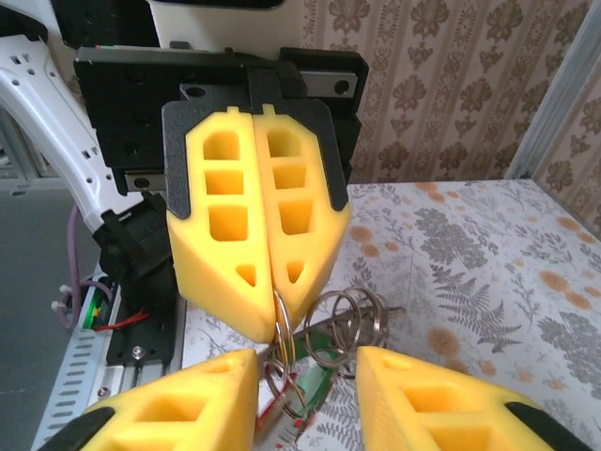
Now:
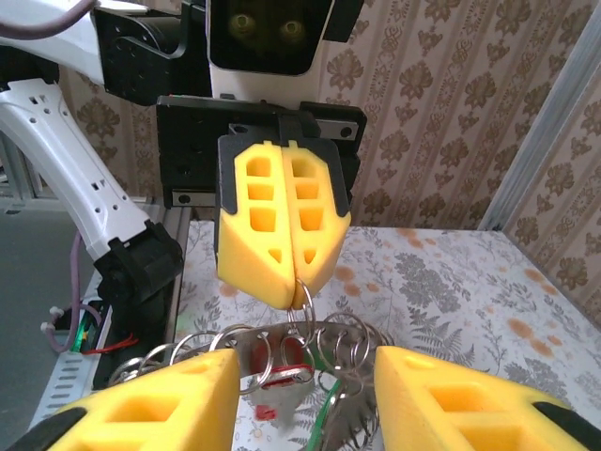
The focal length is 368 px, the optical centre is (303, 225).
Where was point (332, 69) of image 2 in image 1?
[335, 10]
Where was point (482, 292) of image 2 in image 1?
[510, 245]
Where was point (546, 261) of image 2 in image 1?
[581, 208]
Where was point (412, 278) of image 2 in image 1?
[434, 234]
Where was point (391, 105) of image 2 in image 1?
[403, 47]
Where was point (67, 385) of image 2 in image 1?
[81, 362]
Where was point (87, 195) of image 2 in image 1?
[78, 165]
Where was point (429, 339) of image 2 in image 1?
[454, 297]
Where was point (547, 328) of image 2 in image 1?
[584, 279]
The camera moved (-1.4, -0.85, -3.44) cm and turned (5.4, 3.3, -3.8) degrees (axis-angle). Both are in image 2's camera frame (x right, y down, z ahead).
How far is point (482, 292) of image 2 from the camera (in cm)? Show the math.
In image 1: (510, 245)
Lens distortion: small
Without the rotation = (510, 245) rotated by (-5.4, -3.3, 3.8) degrees = (482, 292)
Disparity in x = 482 - 482 = 0 px, too small to triangulate
Depth: about 66.9 cm
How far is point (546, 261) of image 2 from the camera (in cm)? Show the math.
In image 1: (581, 208)
Lens distortion: small
Without the rotation = (581, 208) rotated by (-5.4, -3.3, 3.8) degrees = (549, 260)
Disparity in x = 549 - 546 = 3 px, too small to triangulate
Depth: about 79.2 cm
